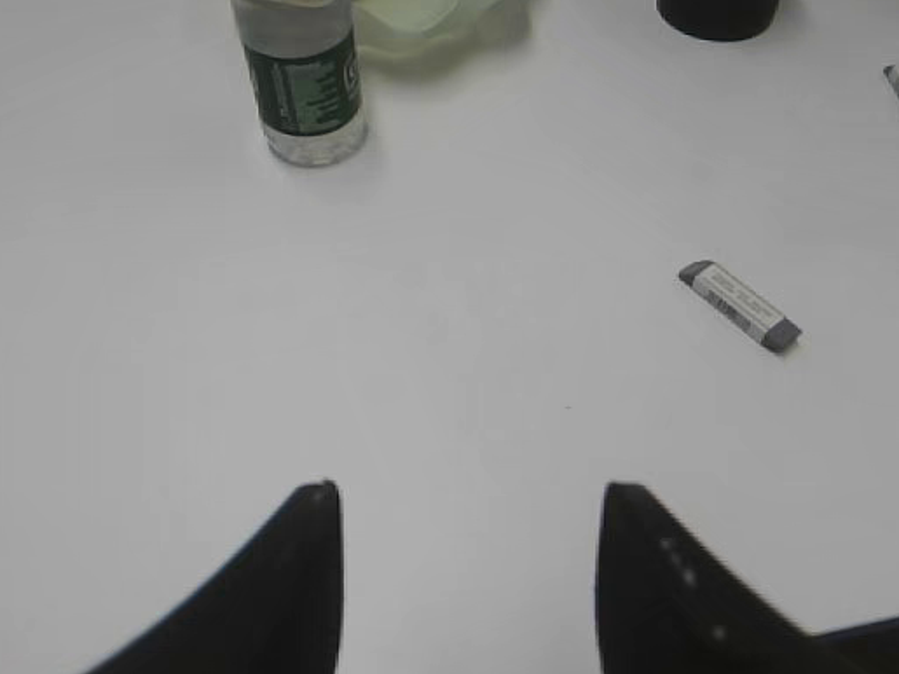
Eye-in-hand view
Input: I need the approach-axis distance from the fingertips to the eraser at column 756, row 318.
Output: Approximately 28.9 centimetres.
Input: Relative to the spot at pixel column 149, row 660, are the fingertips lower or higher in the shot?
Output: Higher.
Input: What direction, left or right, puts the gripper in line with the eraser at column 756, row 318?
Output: Right.
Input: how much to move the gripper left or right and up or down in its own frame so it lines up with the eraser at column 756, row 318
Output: Right: 14.5 centimetres; down: 7.8 centimetres.
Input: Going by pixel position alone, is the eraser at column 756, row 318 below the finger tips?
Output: No.
